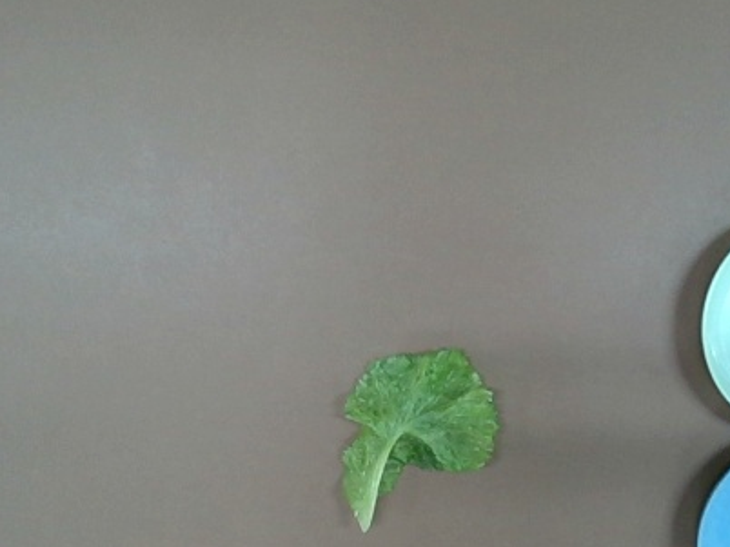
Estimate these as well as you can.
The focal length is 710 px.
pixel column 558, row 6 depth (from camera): 24 inches.
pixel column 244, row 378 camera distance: 24 inches.
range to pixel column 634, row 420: 24 inches.
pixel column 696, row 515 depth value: 24 inches.
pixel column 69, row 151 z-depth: 24 inches.
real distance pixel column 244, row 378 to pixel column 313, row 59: 11 inches.
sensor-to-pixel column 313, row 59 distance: 24 inches.
